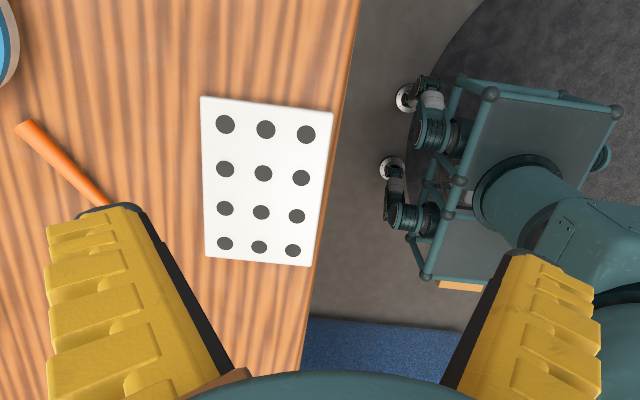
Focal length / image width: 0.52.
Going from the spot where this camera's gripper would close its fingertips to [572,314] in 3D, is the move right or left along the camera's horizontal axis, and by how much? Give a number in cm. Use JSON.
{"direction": "right", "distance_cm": 6.0}

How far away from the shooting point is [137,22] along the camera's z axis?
350 mm

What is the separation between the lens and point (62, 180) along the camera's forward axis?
1.417 ft

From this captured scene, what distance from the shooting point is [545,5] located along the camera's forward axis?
1035 mm

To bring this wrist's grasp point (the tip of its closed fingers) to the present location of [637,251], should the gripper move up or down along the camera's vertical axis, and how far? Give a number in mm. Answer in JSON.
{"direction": "down", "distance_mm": 26}

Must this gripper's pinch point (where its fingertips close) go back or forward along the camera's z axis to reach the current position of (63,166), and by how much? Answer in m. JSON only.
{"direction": "forward", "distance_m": 0.288}

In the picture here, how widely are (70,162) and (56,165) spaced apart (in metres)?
0.014

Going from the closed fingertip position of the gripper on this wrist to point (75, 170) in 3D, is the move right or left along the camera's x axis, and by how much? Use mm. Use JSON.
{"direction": "left", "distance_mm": 296}

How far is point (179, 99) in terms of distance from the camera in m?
0.385

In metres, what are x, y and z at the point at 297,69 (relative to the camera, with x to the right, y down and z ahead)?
(-0.024, -0.141, 0.371)

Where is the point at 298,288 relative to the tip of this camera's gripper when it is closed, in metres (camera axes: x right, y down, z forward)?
(-0.034, 0.111, 0.398)

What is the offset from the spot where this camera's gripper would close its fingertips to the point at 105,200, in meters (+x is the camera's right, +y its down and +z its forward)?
(-0.273, -0.021, 0.317)

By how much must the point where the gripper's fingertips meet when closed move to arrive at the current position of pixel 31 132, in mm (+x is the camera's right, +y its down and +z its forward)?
(-326, -97, 269)

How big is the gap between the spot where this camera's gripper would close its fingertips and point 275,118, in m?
0.296

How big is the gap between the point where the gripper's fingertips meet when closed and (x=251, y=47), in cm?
31.3

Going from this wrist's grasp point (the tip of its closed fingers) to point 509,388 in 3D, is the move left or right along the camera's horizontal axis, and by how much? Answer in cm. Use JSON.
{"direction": "right", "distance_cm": 3.4}

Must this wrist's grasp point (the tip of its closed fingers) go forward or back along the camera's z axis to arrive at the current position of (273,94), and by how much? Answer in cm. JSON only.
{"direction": "forward", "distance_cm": 26.7}

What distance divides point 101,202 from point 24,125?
11.3 cm

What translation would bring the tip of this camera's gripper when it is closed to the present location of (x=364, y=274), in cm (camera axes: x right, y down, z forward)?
(19.6, 30.9, 140.6)

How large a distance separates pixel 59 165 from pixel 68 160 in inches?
0.43
